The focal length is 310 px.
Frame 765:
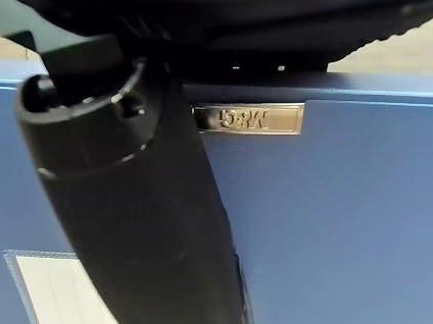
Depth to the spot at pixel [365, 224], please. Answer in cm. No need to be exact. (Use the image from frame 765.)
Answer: 10
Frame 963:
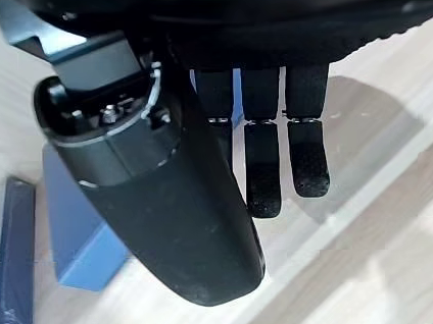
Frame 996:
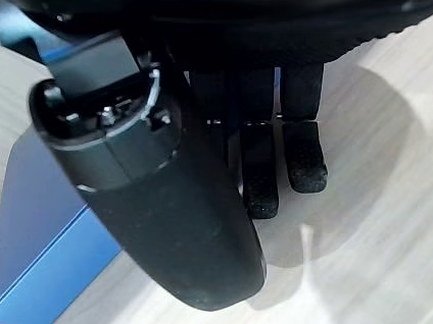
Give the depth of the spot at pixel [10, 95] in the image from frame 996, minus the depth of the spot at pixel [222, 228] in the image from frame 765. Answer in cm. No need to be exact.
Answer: 22
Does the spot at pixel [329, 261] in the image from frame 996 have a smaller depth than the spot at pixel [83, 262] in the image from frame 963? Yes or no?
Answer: Yes.
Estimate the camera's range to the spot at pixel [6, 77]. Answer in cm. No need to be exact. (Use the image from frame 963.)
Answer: 36
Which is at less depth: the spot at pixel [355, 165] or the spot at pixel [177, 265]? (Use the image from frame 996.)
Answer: spot at pixel [177, 265]
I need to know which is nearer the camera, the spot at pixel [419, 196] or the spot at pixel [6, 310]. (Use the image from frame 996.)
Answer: spot at pixel [419, 196]
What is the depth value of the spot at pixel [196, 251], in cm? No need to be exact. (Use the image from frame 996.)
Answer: 7
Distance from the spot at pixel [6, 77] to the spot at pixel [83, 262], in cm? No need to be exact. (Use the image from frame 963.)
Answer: 26
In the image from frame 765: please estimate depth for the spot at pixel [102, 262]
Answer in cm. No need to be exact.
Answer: 7
